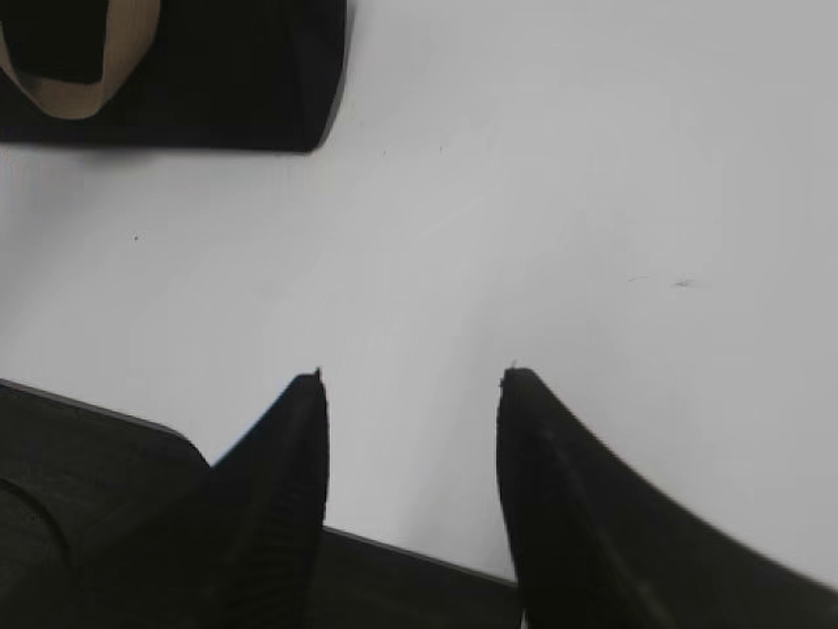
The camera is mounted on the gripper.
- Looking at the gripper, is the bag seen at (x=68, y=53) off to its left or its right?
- Left for the bag seen at (x=68, y=53).
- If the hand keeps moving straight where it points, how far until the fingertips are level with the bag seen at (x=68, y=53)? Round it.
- Looks like 29 centimeters.
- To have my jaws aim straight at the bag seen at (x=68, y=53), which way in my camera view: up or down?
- Up.
